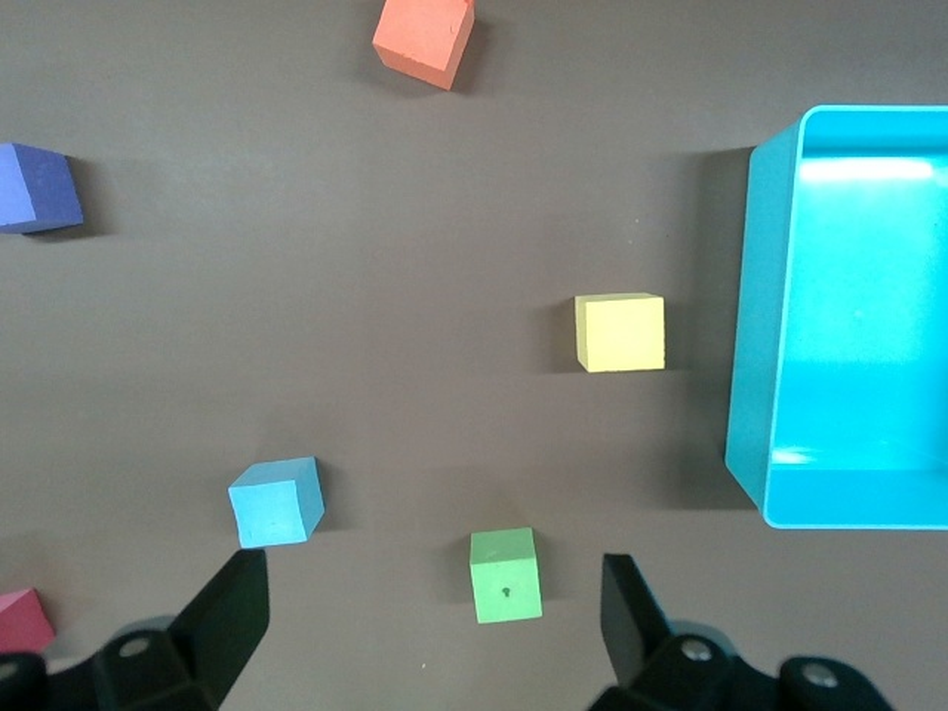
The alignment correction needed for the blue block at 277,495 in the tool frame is 16 cm to the left and 10 cm down.
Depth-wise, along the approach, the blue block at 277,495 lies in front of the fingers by 33 cm.
